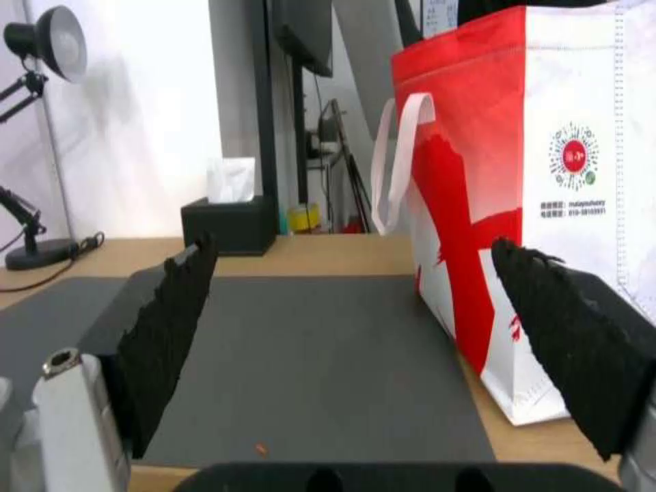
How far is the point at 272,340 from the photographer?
0.472m

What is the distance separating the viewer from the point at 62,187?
1002mm

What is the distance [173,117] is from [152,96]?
7.5cm

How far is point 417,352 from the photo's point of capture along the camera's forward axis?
0.434 m

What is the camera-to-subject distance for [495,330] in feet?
1.075

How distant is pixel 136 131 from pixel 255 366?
0.782m

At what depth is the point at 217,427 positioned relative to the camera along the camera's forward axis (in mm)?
342

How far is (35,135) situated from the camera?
0.952 m

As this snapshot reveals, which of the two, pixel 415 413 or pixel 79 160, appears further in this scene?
pixel 79 160

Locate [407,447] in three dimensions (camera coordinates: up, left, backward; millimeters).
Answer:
(-141, -74, -311)

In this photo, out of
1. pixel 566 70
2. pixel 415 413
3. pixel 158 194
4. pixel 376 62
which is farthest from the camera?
pixel 376 62

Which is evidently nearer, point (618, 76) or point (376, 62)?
point (618, 76)

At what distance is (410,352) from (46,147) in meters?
1.117

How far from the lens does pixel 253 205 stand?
775 millimetres

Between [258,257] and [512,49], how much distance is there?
0.607m

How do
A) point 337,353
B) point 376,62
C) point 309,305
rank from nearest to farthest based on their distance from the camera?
point 337,353 < point 309,305 < point 376,62

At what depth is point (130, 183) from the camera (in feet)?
3.203

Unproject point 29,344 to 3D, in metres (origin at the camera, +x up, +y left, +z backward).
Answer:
(-0.111, 0.456, -0.500)

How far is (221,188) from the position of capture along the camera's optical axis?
84.2cm

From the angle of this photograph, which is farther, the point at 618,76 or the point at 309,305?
the point at 309,305

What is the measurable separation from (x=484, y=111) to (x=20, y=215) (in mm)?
1062

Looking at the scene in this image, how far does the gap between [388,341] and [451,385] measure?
101 millimetres

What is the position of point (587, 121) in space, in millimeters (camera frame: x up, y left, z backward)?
(85, -231, -293)
